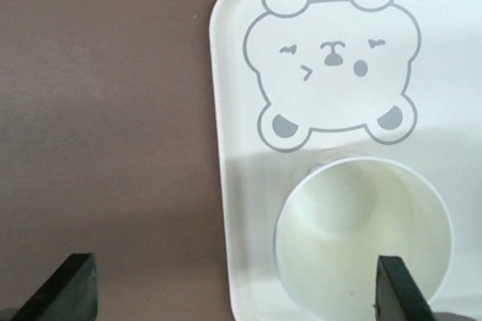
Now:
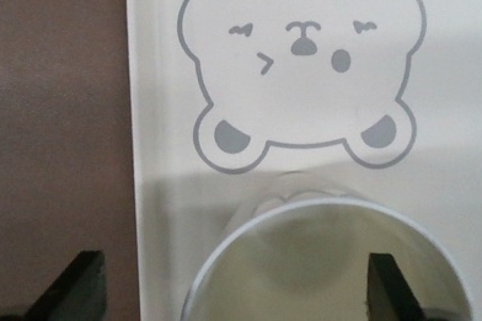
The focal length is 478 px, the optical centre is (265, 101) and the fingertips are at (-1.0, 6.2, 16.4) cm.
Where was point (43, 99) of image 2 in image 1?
[148, 104]
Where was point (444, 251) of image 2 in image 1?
[441, 202]
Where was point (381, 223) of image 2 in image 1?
[394, 181]
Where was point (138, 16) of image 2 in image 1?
[217, 44]
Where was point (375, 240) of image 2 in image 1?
[392, 195]
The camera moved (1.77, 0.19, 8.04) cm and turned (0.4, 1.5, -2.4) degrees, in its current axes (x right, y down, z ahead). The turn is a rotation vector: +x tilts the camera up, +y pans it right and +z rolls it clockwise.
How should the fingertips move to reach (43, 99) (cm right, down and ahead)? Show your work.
Match in image 1: (148, 104)
Lens distortion: small
Corrected for the turn = (148, 104) rotated by (-0.4, -1.5, 2.4) degrees = (135, 102)
Shift in x = 135 - 43 = 92 px
Pixels from centre = 135 - 265 = -130 px
Depth = (focal length * move right - pixels from centre * move ahead) / shift = (478 * 1.77 - (-130) * 8.04) / 92 = (846.06 - (-1045.2)) / 92 = 1891.26 / 92 = 20.6 cm
Right of the camera = (x - centre x) * depth / focal length = (43 - 265) * 20.6 / 478 = -9.6 cm
Down from the camera = (y - centre y) * depth / focal length = (99 - 101) * 20.6 / 478 = -0.1 cm
From the fingertips = (right, down, depth) - fingertips = (-9.6, -0.1, 20.6) - (-1.0, 6.2, 16.4) = (-8.6, -6.3, 4.2) cm
Between the fingers? no
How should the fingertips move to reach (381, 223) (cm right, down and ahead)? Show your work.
Match in image 1: (394, 181)
Lens distortion: small
Corrected for the turn = (394, 181) rotated by (-0.4, -1.5, 2.4) degrees = (377, 189)
Shift in y = 189 - 223 = -34 px
Pixels from centre = 189 - 101 = 88 px
Depth = (focal length * move down - pixels from centre * move ahead) / shift = (478 * 0.19 - 88 * 8.04) / (-34) = (90.82 - 707.52) / (-34) = -616.7 / (-34) = 18.1 cm
Right of the camera = (x - centre x) * depth / focal length = (381 - 265) * 18.1 / 478 = 4.4 cm
Down from the camera = (y - centre y) * depth / focal length = (223 - 101) * 18.1 / 478 = 4.6 cm
From the fingertips = (right, down, depth) - fingertips = (4.4, 4.6, 18.1) - (-1.0, 6.2, 16.4) = (5.4, -1.6, 1.7) cm
Between the fingers? no
